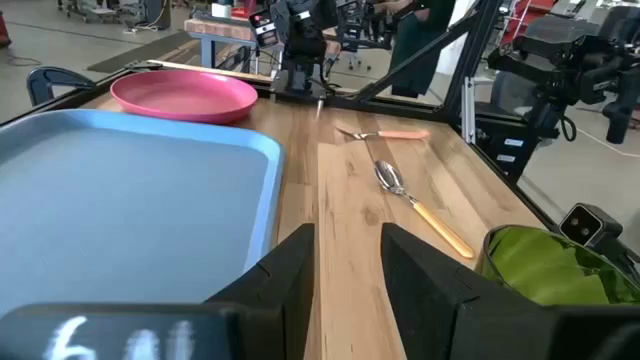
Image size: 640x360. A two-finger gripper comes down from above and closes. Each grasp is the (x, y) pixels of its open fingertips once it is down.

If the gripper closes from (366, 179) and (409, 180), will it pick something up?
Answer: Yes

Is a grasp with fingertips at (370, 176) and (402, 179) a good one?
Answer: Yes

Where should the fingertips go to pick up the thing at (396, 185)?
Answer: [[371, 180], [405, 181]]

